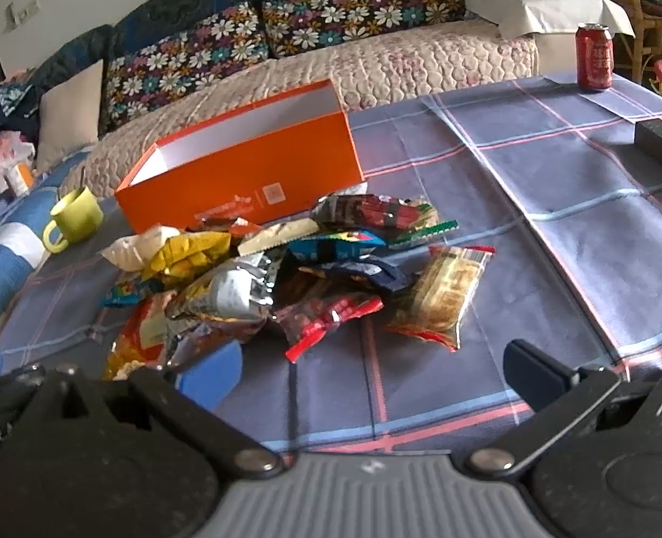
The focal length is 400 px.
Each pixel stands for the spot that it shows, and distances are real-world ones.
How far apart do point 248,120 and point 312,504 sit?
577mm

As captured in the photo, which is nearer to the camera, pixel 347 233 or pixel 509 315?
pixel 509 315

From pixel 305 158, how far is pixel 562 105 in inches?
16.31

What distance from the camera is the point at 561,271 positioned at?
287 mm

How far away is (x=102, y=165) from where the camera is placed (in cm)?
106.7

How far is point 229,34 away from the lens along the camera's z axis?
1357 mm

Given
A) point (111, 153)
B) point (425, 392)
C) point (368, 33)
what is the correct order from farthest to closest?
point (368, 33)
point (111, 153)
point (425, 392)

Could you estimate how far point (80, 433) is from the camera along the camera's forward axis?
0.059 meters

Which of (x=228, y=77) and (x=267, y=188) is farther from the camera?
(x=228, y=77)

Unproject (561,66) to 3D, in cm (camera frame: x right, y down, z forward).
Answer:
(65.9, -58.8, 93.2)

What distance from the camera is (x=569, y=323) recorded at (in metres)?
0.252

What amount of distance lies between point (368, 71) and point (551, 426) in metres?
1.063

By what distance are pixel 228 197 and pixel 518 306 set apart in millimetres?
324

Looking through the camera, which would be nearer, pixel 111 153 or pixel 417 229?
pixel 417 229

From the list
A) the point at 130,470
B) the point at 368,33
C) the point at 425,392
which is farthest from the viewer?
the point at 368,33

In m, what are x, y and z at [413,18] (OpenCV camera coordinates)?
(0.281, -0.907, 1.244)

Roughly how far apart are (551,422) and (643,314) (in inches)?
9.88

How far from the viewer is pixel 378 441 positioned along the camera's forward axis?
0.781ft

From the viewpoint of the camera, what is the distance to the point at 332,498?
50mm

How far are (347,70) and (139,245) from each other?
0.821 meters

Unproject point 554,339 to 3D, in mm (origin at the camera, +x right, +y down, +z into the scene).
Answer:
(154, 51, 249)

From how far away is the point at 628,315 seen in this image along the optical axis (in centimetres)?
23.6

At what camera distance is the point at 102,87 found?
1.444 metres
